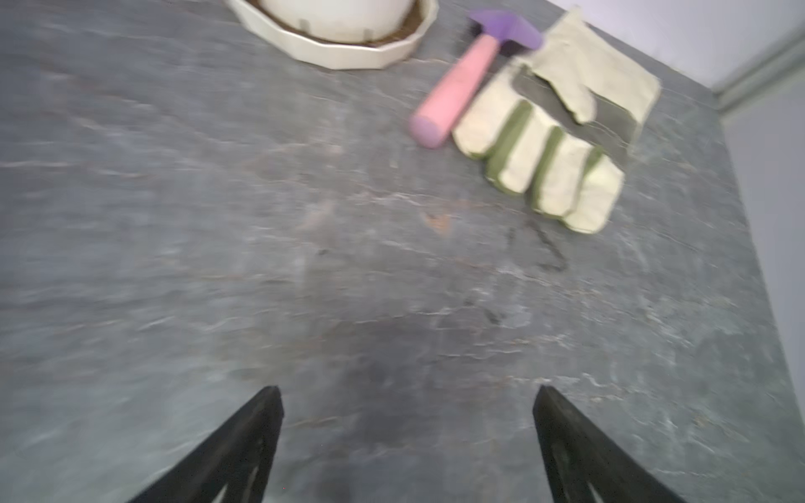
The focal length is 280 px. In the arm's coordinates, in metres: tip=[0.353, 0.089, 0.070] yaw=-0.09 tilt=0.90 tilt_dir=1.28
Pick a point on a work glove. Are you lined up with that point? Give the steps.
Work glove: at (551, 123)
Where the gripper would land if it went straight down: (380, 395)
Offset right in the picture ≈ 0.135 m
Offset up in the picture ≈ 0.189 m
Picture right, in the arm's axes = (cos(yaw), sin(yaw)) = (cos(-0.09), sin(-0.09)) = (0.996, -0.090)
Picture up, in the arm's axes = (-sin(yaw), cos(yaw)) = (0.090, 0.996)
Move = offset right × picture right + offset up × picture up = 0.135 × (0.996, -0.090) + 0.189 × (0.090, 0.996) = (0.151, 0.176) m
Target = tip + move = (0.353, 0.089) + (0.151, 0.176) = (0.504, 0.265) m
Length of the move = √(0.151² + 0.176²) = 0.232 m
Lined up (within 0.02 m)? 0.232 ≥ 0.02, so no
